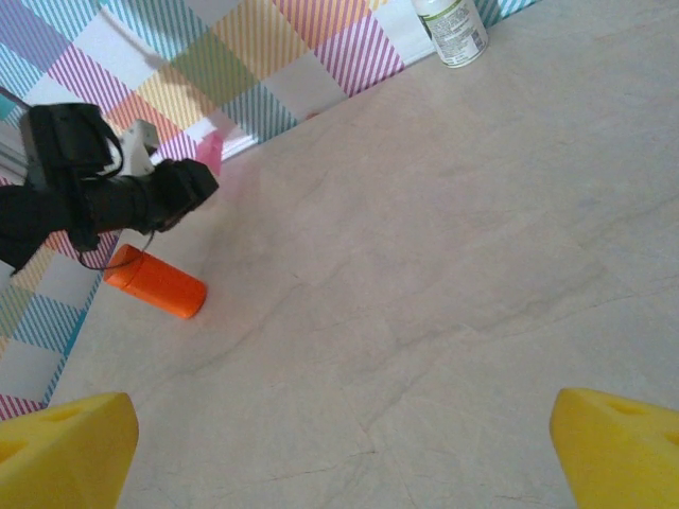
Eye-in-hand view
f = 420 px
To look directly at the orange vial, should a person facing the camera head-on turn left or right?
Right
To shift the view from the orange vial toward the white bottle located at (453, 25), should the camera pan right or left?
Right
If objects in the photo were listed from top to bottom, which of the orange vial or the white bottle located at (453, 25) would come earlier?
The white bottle
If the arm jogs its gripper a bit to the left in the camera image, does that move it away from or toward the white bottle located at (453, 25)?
Away from
